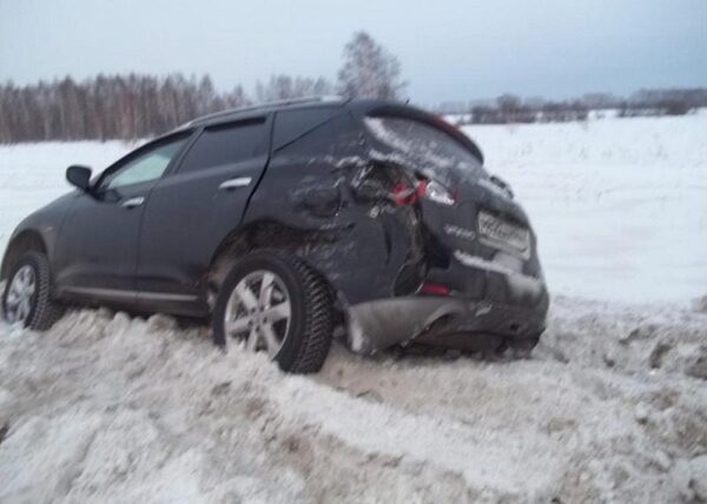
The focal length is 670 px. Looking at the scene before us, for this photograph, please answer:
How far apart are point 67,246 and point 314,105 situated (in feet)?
7.43

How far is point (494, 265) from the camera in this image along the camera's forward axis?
3.53 m

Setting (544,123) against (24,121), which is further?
(24,121)

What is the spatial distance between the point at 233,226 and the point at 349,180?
0.77 m

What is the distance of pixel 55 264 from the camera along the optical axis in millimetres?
5016

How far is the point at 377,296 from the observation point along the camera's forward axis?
3.24 meters

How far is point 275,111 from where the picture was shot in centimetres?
414

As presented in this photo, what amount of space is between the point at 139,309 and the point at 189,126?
1302 millimetres

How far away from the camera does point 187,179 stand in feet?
13.8

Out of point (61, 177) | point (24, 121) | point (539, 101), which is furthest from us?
point (24, 121)

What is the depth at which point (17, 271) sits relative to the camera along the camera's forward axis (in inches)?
207

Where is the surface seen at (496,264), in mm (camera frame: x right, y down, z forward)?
(759, 66, 3559)

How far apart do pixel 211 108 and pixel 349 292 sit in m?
75.6

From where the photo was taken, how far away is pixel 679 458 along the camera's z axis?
2748 mm

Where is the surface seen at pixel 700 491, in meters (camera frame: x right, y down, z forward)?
(1.29, 0.89, 2.49)

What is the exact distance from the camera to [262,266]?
346cm

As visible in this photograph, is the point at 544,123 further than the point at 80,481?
Yes

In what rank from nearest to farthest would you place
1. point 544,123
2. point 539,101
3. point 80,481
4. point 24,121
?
point 80,481 < point 544,123 < point 539,101 < point 24,121

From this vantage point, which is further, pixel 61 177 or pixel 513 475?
pixel 61 177

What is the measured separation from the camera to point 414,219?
10.7 ft

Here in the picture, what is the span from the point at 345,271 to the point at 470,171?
1.00m

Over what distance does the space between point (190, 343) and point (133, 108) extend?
74.8 m

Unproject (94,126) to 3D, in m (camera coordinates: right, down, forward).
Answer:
(-28.58, -13.87, 74.12)
